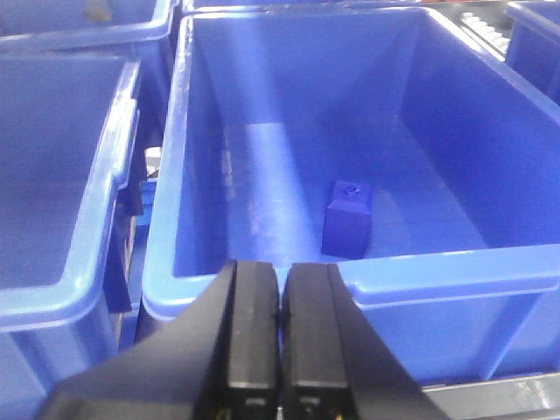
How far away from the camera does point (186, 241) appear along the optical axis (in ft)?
0.993

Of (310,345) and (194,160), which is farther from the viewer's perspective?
(194,160)

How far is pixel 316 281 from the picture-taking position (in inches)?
4.28

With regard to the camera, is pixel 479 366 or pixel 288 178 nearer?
pixel 479 366

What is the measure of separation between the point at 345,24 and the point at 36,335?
0.532 m

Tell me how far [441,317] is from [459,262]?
0.171 ft

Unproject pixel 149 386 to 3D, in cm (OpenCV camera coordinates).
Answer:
(-1.7, 2.7, 6.1)

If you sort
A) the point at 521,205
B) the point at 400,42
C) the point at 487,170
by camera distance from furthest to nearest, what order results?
the point at 400,42 > the point at 487,170 > the point at 521,205

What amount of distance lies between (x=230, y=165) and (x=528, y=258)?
1.338 feet

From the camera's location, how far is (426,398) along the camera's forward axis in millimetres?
68

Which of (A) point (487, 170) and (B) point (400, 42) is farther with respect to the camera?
(B) point (400, 42)

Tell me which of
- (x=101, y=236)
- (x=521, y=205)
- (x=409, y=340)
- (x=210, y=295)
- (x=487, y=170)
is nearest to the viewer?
(x=210, y=295)

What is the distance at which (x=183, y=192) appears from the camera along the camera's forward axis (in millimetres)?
308

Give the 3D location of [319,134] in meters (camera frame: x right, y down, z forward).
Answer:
(0.073, -0.087, 0.663)

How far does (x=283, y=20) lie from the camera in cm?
59.6

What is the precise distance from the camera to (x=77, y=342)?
0.259 m

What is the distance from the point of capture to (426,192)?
55.3 centimetres

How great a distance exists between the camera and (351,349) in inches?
3.21

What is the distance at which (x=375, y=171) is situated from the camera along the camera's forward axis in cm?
59.0

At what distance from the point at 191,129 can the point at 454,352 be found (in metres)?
0.281

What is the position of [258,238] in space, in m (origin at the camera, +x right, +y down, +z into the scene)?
(-0.015, 0.054, 0.488)

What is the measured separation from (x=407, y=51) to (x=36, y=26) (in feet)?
2.004

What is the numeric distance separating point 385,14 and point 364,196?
0.311m
